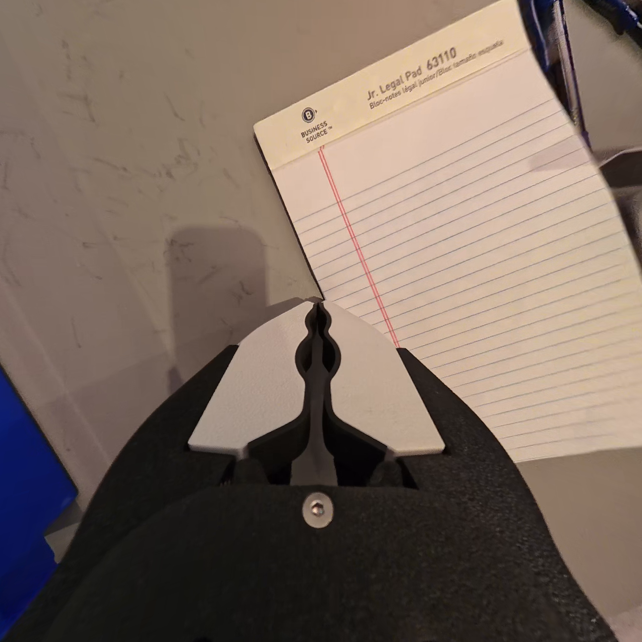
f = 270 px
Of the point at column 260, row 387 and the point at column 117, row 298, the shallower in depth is the point at column 260, row 387.
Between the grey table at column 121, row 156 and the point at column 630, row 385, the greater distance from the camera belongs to the point at column 630, row 385.
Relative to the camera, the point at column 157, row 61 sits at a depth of 5.0 inches.
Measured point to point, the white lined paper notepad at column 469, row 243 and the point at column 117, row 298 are 7.4 inches apart.
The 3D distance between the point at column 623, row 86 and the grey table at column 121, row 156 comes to 10.3 inches.
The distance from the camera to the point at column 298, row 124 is 5.3 inches.
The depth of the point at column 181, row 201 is 5.4 inches.
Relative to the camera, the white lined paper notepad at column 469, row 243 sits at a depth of 5.8 inches.
